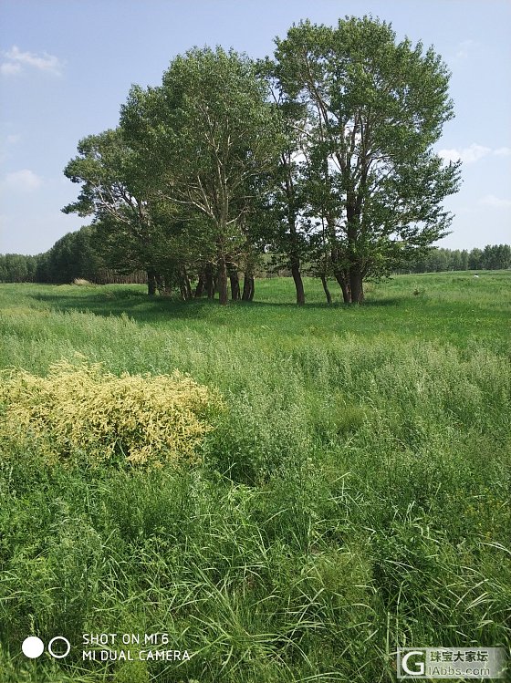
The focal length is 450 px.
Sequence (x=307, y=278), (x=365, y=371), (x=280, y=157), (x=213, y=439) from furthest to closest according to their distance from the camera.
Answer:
(x=307, y=278) > (x=280, y=157) > (x=365, y=371) > (x=213, y=439)

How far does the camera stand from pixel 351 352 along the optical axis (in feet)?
32.4

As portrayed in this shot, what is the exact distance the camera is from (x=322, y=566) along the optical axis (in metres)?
3.31

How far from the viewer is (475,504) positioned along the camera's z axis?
13.0 ft

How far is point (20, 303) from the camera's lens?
30094mm

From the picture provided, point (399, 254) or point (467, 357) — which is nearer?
point (467, 357)

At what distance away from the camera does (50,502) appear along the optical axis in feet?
13.7

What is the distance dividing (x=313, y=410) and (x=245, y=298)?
2595cm

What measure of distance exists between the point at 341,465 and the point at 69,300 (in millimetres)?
32946

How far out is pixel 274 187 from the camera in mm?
28094

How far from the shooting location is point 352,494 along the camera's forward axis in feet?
14.1

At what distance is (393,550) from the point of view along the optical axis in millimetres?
3469

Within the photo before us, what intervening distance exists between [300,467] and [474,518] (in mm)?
1597

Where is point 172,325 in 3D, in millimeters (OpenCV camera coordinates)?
(-3205, -602, 17594)

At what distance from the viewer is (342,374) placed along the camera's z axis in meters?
8.45

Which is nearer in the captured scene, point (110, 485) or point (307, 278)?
point (110, 485)

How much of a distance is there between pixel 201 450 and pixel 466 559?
2.92m

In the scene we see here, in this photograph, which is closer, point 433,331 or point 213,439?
point 213,439

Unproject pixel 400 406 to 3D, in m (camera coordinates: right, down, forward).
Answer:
(2.10, 0.94, 6.57)

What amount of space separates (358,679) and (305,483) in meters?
1.75

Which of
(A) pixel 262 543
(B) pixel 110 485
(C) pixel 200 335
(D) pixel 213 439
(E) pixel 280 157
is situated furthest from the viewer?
(E) pixel 280 157

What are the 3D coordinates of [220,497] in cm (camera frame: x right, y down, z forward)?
(-34, 151, 439)

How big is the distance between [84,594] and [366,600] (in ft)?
6.22
